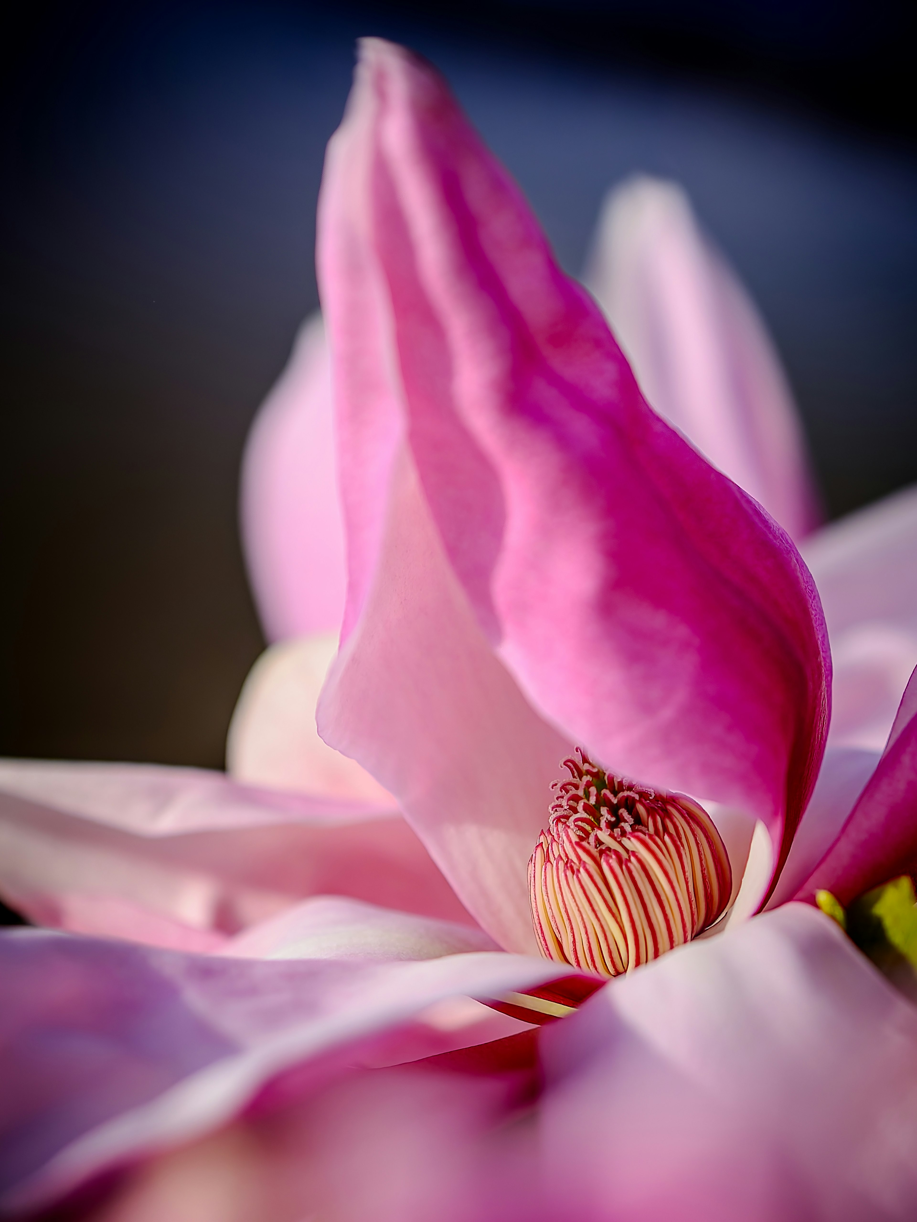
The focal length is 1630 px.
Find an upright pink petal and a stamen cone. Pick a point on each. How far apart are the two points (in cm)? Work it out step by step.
Upright pink petal: pixel (532, 523), depth ≈ 15.3 cm
Stamen cone: pixel (624, 873), depth ≈ 18.0 cm
Offset in the image plane ≈ 3.9 cm
Depth offset = 18.0 − 15.3 = 2.7 cm
Distance = √(offset in the image plane² + depth offset²) = √(3.9² + 2.7²) = 4.7 cm
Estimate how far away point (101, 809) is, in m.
0.229
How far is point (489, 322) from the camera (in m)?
0.156
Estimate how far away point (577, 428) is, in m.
0.156
